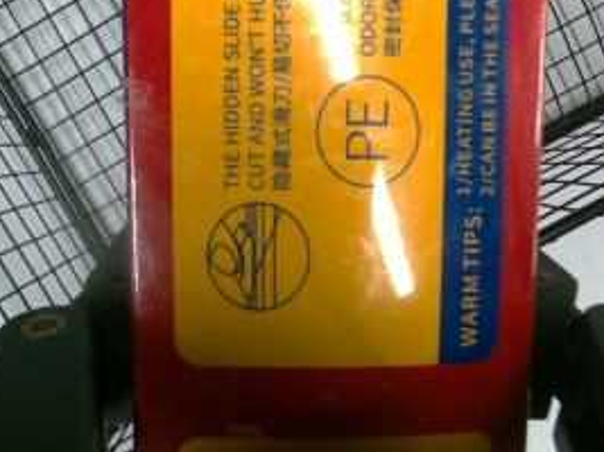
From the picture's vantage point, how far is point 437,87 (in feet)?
0.209

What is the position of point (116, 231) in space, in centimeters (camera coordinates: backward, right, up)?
(-20.6, -7.9, -0.2)

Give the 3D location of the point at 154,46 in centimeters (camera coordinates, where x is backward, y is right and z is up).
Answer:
(-6.2, -1.9, 2.3)

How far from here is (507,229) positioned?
6.8cm

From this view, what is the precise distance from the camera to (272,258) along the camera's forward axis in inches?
2.60

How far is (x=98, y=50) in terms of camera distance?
197 mm

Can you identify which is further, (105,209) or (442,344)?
(105,209)

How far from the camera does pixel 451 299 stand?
0.068 meters

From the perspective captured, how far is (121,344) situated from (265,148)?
0.132ft

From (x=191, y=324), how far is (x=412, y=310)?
0.100 feet

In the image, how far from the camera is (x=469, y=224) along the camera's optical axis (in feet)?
0.220

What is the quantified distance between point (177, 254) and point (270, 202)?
1.4cm

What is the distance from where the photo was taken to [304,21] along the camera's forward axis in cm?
6.2

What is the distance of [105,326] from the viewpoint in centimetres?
7.7

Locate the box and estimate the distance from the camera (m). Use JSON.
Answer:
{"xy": [335, 195], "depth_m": 0.065}
